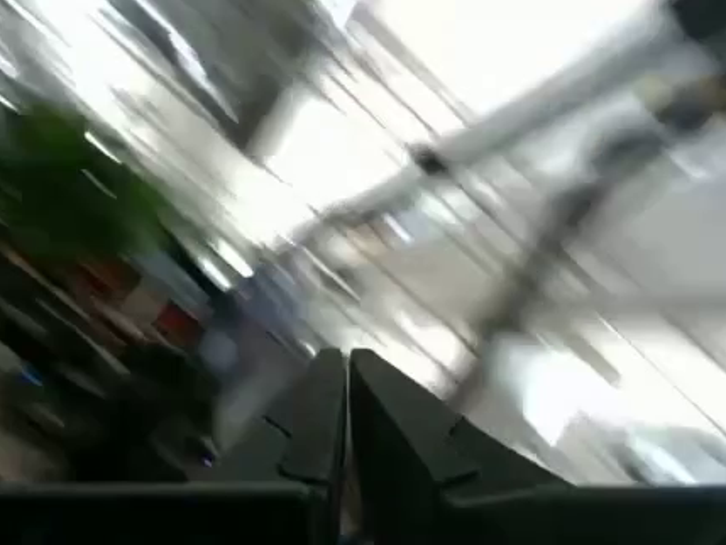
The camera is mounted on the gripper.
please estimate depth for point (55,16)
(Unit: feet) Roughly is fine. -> 9 ft
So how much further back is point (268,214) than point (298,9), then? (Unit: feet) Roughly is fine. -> 2 ft
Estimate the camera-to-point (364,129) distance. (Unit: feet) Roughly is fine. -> 8 ft
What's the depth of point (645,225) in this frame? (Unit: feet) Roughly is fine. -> 7 ft
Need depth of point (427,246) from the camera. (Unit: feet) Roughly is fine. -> 9 ft
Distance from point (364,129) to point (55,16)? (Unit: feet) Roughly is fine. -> 6 ft
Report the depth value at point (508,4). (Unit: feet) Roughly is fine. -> 6 ft
